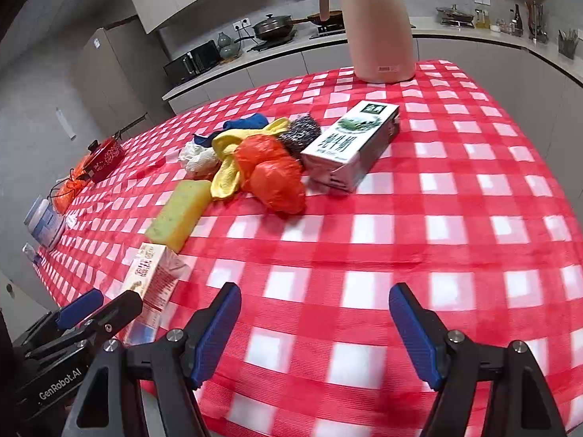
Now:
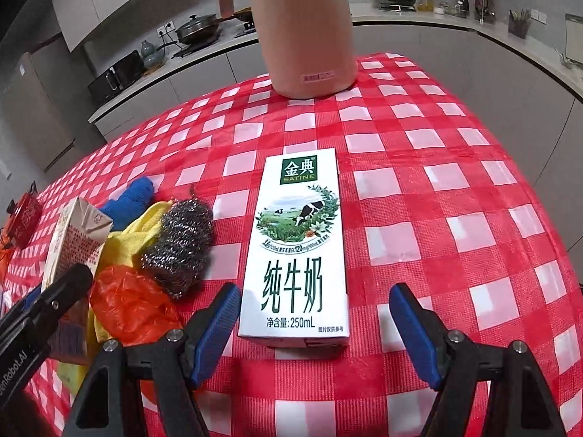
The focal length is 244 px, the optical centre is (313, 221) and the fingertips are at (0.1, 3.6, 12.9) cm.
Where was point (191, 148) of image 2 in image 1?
[296, 103]
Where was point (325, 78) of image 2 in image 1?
[393, 70]
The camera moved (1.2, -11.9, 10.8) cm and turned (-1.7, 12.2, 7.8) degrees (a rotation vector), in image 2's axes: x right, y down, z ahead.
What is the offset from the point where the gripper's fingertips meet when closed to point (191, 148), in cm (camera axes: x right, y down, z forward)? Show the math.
In image 1: (296, 103)
Lens distortion: too large to triangulate
Depth by eye ~ 26.5 cm
Right of the camera ~ -15.1 cm
Down from the camera ~ -9.0 cm
From the fingertips = (right, down, depth) - fingertips = (-15.1, -9.0, 26.5) - (0.1, 3.6, 12.9) = (-15.2, -12.6, 13.6) cm
Is that point where the fingertips would close? no
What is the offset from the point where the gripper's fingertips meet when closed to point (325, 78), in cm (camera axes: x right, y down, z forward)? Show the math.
In image 1: (393, 70)
Lens distortion: too large to triangulate
Depth by eye ~ 26.8 cm
Right of the camera ~ 1.5 cm
Down from the camera ~ -17.9 cm
From the fingertips = (right, down, depth) - fingertips = (1.5, -17.9, 26.8) - (0.1, 3.6, 12.9) = (1.4, -21.5, 13.9) cm
Is that point where the fingertips would close? no
